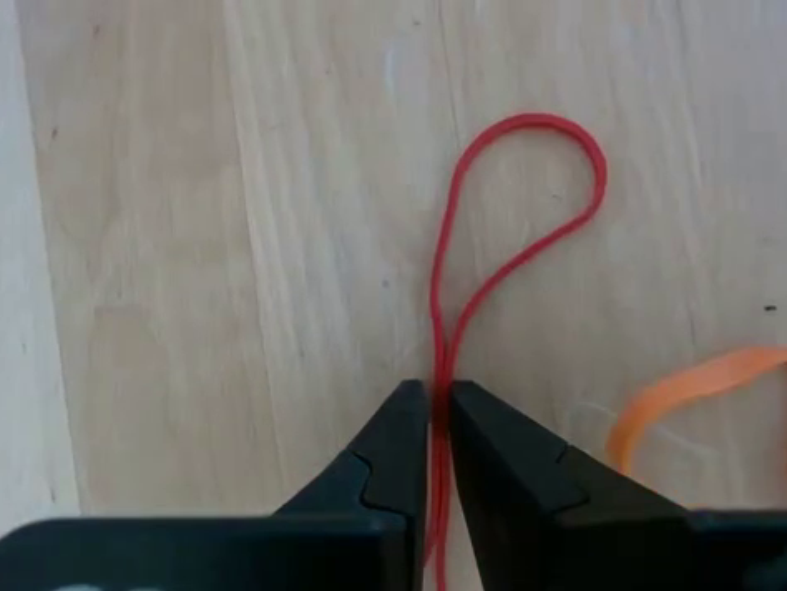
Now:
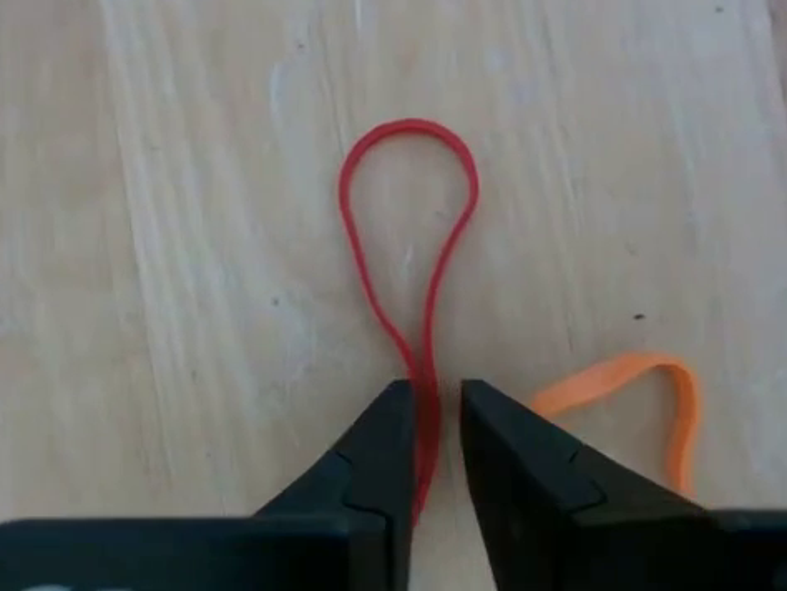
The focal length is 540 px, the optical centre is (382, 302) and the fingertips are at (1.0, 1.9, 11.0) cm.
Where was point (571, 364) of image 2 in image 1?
[692, 355]
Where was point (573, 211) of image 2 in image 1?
[701, 197]
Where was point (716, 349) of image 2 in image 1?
out of view
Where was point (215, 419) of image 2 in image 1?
[322, 396]
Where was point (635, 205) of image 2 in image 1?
[770, 190]
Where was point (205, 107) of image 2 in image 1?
[320, 86]
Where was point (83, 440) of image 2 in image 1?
[197, 412]
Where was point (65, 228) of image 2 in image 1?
[182, 203]
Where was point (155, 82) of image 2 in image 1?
[272, 62]
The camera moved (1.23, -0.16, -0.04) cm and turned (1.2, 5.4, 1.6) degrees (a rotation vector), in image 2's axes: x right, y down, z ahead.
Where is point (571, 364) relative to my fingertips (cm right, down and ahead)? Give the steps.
Same point in image 1: (692, 355)
Lens distortion: small
With the camera's turn undone = (692, 355) rotated by (-1.2, -5.4, -1.6) degrees = (630, 356)
Disparity in x = 630 - 571 = 59 px
Pixels from centre = 630 - 382 = 248 px
Depth = (focal length * move right - pixels from centre * move ahead) / disparity = (540 * 1.23 - 248 * (-0.04)) / 59 = (664.2 - (-9.92)) / 59 = 674.12 / 59 = 11.4 cm
Right of the camera = (x - centre x) * depth / focal length = (571 - 382) * 11.4 / 540 = 4.0 cm
Down from the camera = (y - centre y) * depth / focal length = (364 - 302) * 11.4 / 540 = 1.3 cm
From the fingertips = (right, down, depth) - fingertips = (4.0, 1.3, 11.4) - (1.0, 1.9, 11.0) = (3.0, -0.6, 0.4) cm
Between the fingers? maybe
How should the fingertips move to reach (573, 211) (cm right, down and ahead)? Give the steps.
Same point in image 1: (701, 197)
Lens distortion: small
With the camera's turn undone = (701, 197) rotated by (-1.2, -5.4, -1.6) degrees = (632, 206)
Disparity in x = 632 - 573 = 59 px
Pixels from centre = 632 - 382 = 250 px
Depth = (focal length * move right - pixels from centre * move ahead) / disparity = (540 * 1.23 - 250 * (-0.04)) / 59 = (664.2 - (-10)) / 59 = 674.2 / 59 = 11.4 cm
Right of the camera = (x - centre x) * depth / focal length = (573 - 382) * 11.4 / 540 = 4.0 cm
Down from the camera = (y - centre y) * depth / focal length = (211 - 302) * 11.4 / 540 = -1.9 cm
From the fingertips = (right, down, depth) - fingertips = (4.0, -1.9, 11.4) - (1.0, 1.9, 11.0) = (3.0, -3.8, 0.4) cm
Between the fingers? no
